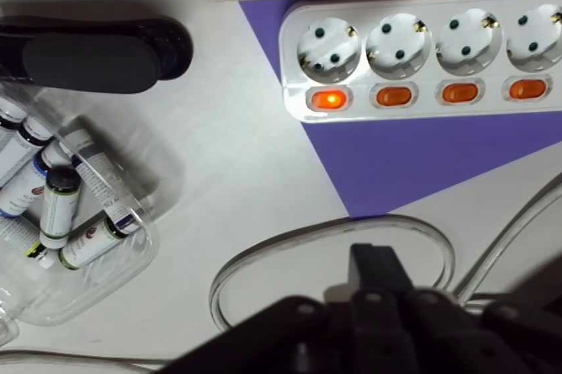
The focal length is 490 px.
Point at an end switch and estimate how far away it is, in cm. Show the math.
Position in the image: (329, 100)
Edges: (310, 99), (346, 99)
Apparent span = 346 − 310 = 36 px
True span ≈ 2.4 cm
Depth = focal length × true span / apparent span = 490 × 2.4 / 36 = 32.7 cm
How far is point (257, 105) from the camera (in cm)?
35.7
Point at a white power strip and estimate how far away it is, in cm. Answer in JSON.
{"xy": [490, 55], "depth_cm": 30.1}
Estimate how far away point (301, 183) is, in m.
0.390
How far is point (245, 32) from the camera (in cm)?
33.1
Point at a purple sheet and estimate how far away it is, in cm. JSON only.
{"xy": [384, 155], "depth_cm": 37.5}
